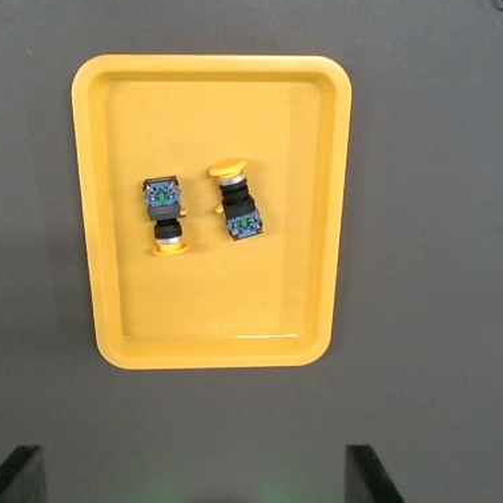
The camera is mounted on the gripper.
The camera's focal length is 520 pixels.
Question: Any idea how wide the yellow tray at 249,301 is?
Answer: 26.4 centimetres wide.

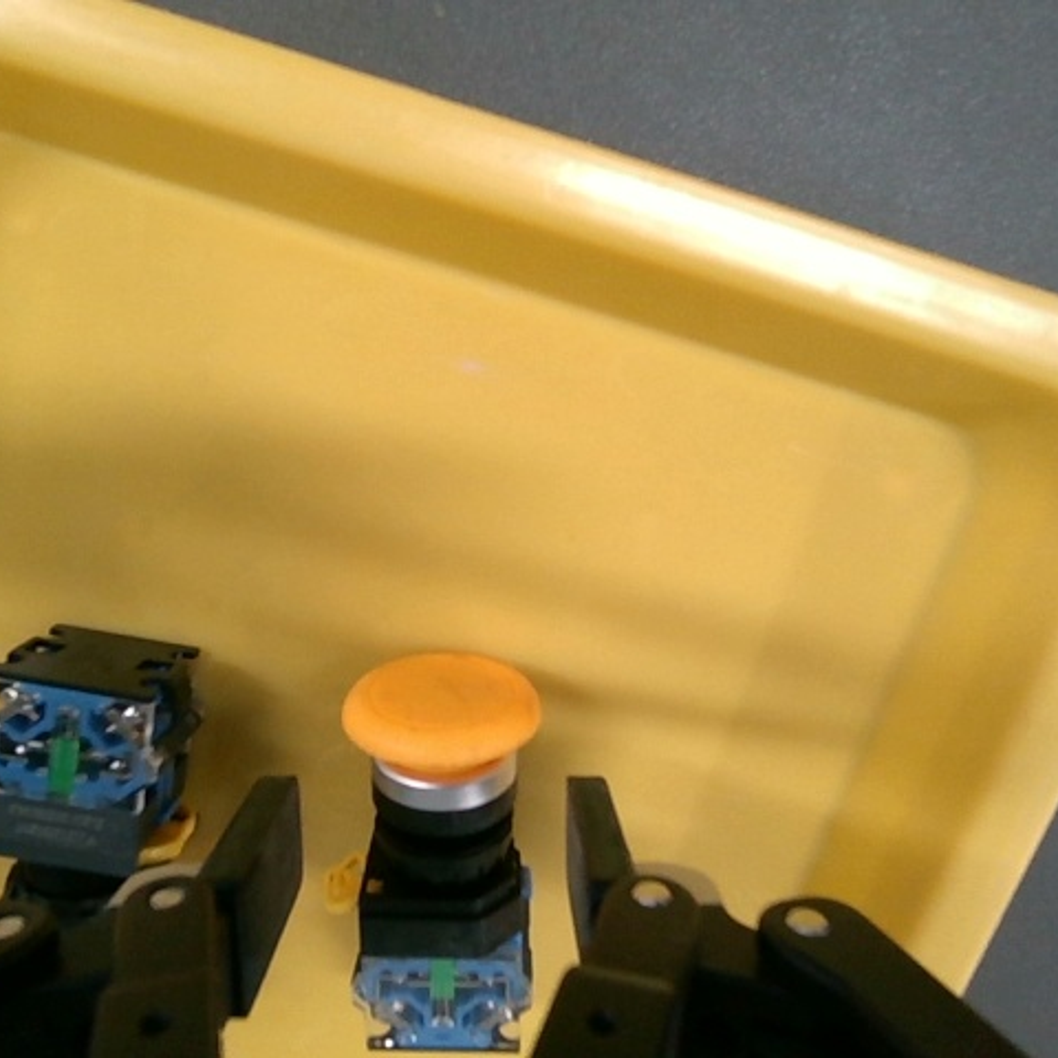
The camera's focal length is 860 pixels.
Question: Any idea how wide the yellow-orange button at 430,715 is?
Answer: 3.7 centimetres wide.

